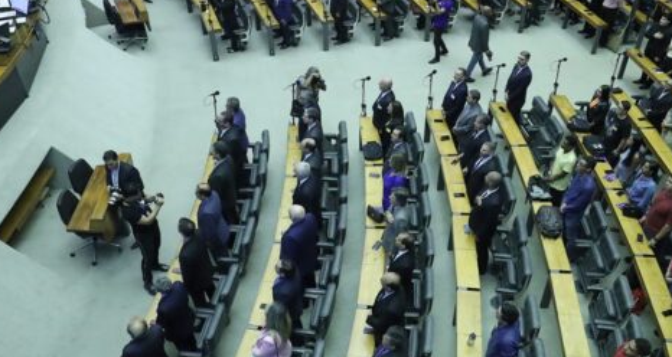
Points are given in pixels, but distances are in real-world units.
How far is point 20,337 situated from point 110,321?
36.7 inches

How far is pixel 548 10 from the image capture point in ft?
50.4

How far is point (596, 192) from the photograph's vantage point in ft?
27.9

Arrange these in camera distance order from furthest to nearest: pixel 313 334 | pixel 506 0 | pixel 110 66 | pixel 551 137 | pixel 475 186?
pixel 506 0, pixel 110 66, pixel 551 137, pixel 475 186, pixel 313 334

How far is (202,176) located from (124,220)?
1.47m

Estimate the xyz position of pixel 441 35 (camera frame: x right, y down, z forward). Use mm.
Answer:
(2328, -3132, 13814)

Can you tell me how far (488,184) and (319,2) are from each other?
27.5ft

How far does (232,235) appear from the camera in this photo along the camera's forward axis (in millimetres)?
8667

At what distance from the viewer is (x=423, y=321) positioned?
690cm

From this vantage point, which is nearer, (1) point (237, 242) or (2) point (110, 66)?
(1) point (237, 242)

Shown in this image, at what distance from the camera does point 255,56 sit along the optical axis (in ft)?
45.5

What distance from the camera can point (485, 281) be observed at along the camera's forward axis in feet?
26.9

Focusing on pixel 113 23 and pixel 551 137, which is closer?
pixel 551 137

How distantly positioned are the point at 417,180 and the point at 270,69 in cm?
561

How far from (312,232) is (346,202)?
157 centimetres

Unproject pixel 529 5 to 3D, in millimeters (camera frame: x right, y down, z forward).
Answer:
(4465, -3994, 14340)

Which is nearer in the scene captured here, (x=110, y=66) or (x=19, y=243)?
(x=19, y=243)

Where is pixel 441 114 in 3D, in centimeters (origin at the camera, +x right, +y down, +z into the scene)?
(177, -107, 1055)

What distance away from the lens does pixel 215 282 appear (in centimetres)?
801

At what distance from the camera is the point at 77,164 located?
29.2 feet

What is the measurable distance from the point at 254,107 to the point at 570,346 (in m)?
7.56

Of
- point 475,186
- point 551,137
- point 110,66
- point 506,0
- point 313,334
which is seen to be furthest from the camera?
point 506,0

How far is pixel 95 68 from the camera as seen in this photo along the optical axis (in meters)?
11.8
